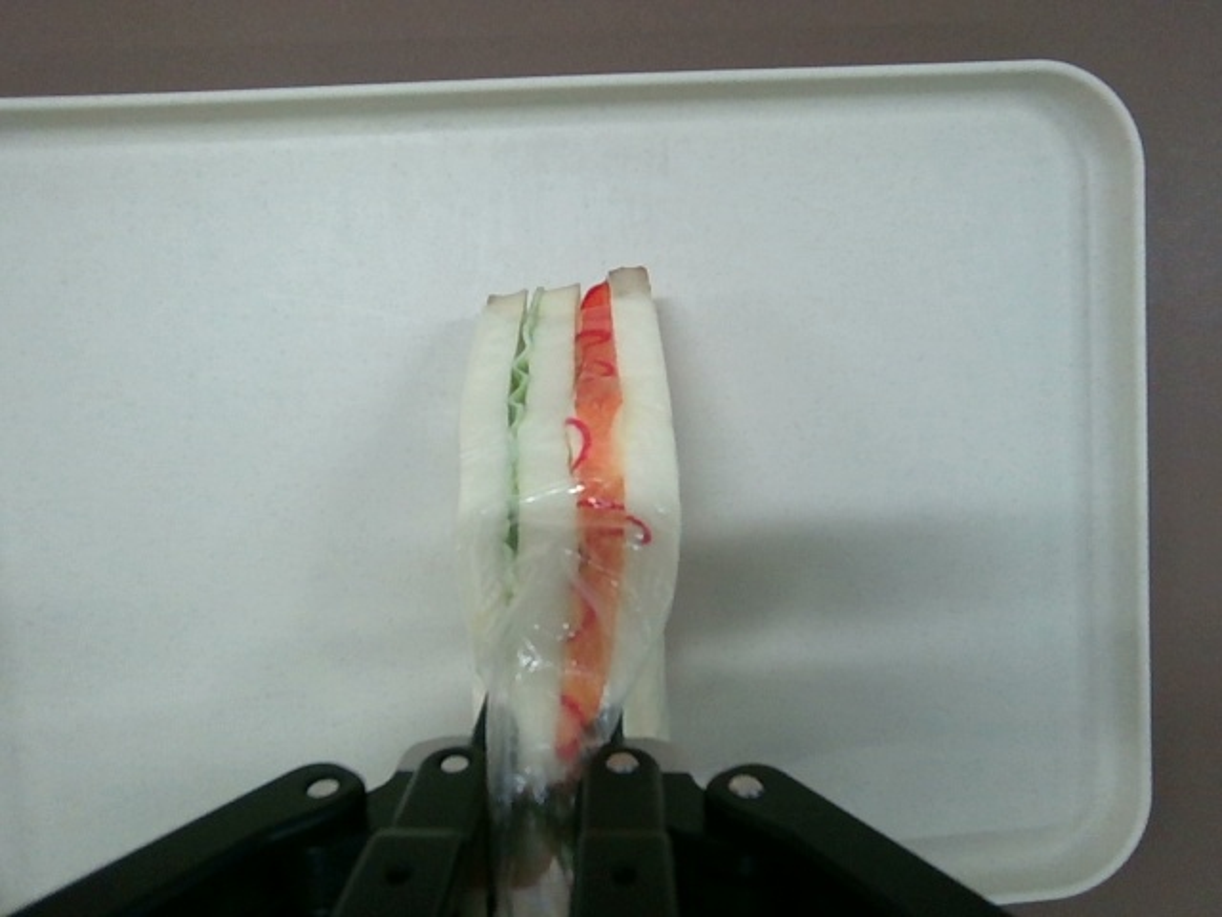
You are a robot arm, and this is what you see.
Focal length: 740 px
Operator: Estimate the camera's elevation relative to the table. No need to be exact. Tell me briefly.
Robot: The camera is at 23 centimetres.
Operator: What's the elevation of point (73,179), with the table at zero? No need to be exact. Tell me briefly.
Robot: It's 0 centimetres up.
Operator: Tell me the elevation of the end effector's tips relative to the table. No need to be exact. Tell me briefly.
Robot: I'd estimate 7 centimetres.
